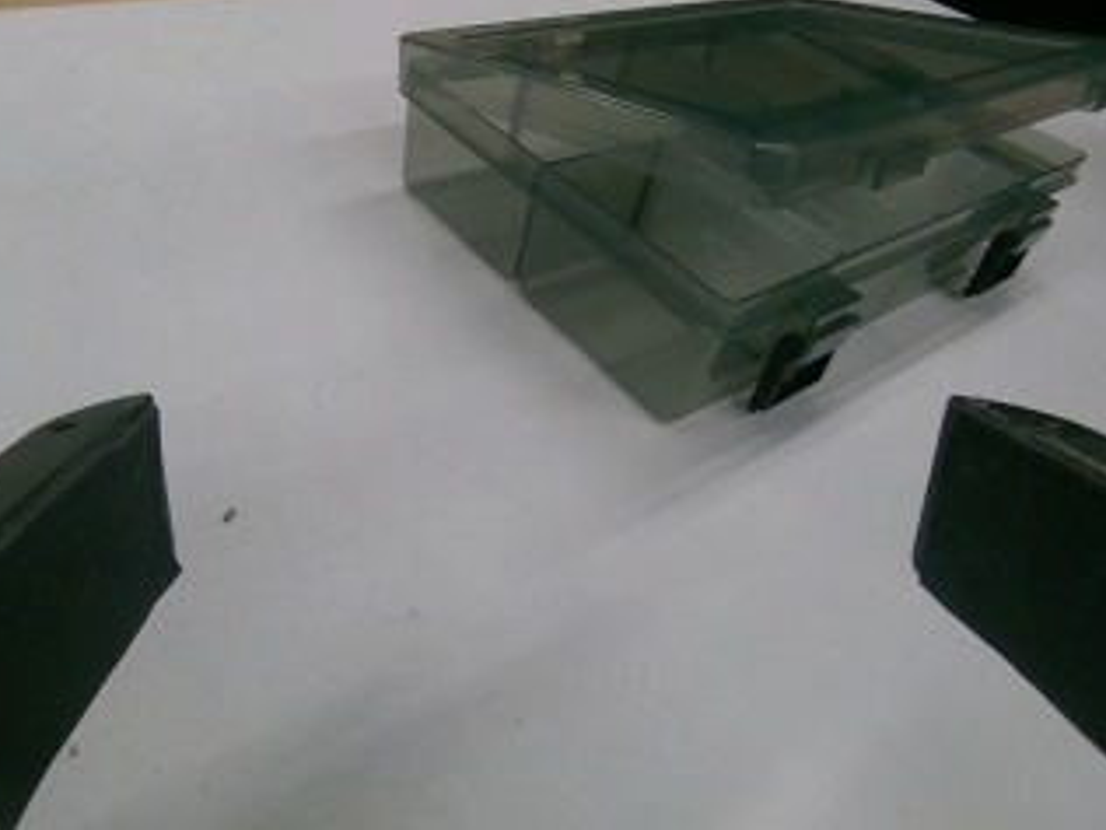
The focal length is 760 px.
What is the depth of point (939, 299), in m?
0.261
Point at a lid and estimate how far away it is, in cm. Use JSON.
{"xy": [715, 75], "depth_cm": 28.5}
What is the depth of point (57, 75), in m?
0.277
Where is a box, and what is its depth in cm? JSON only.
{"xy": [617, 173], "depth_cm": 21.6}
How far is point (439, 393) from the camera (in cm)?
19.3
